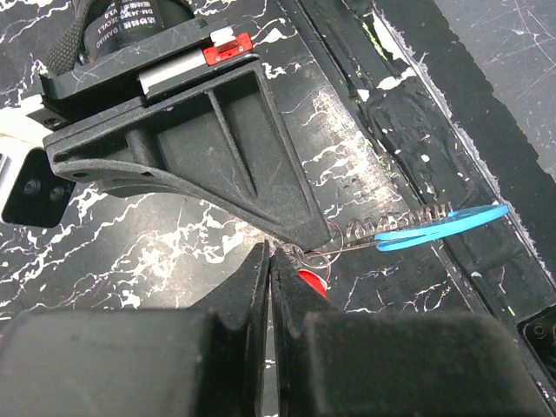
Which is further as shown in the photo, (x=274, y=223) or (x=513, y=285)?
(x=513, y=285)

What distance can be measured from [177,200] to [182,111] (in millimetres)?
253

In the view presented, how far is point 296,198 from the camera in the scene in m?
0.146

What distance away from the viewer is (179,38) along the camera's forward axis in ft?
0.443

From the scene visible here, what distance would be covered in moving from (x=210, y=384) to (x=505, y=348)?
0.107 ft

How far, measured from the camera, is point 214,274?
0.377 metres

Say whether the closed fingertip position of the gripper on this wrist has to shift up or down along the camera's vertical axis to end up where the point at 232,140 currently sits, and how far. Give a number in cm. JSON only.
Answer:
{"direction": "up", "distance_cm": 4.9}

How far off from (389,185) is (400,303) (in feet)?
0.402

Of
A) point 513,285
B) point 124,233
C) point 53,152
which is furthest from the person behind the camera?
point 124,233

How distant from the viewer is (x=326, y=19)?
37.8 cm

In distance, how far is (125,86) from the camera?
144mm

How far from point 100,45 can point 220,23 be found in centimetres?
5.9

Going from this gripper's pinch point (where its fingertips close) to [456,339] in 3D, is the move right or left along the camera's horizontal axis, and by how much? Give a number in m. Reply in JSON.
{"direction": "right", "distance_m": 0.019}

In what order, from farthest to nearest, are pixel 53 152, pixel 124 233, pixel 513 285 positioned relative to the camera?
1. pixel 124 233
2. pixel 513 285
3. pixel 53 152

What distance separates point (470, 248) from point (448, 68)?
0.620 feet

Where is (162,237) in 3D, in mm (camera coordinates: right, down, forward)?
(-123, 30, 387)

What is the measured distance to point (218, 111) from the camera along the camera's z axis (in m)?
0.141

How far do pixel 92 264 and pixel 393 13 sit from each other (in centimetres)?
44.1

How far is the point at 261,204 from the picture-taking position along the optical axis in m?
0.148

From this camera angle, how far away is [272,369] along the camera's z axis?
36.2 cm

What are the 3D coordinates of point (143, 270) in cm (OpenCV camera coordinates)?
(-14.6, 6.8, 38.8)

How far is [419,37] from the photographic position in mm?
360

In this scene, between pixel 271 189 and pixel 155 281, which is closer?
pixel 271 189

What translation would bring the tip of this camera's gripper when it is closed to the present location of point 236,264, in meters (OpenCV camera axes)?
(-0.036, 0.040, 0.225)

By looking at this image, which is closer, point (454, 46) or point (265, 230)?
point (265, 230)

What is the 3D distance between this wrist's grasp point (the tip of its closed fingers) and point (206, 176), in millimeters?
43

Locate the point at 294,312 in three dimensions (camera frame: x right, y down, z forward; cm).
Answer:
(0.5, 2.3, 7.8)
